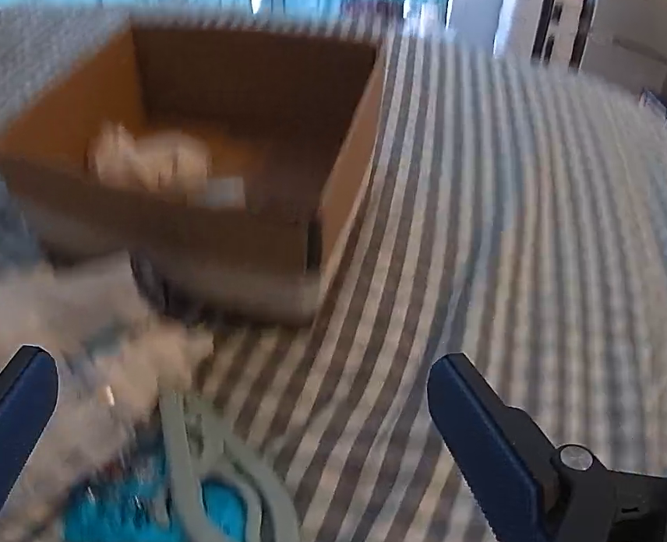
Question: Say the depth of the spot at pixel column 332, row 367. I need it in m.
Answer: That's 0.281 metres.

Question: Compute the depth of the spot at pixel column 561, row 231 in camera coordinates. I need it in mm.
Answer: That's 344 millimetres.

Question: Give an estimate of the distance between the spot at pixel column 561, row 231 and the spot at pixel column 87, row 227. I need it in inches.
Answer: I get 13.2 inches.

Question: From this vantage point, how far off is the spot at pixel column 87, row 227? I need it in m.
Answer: 0.258 metres, roughly.

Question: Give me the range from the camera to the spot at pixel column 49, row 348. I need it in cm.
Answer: Approximately 22.4 centimetres.

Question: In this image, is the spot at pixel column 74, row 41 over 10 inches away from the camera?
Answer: Yep.

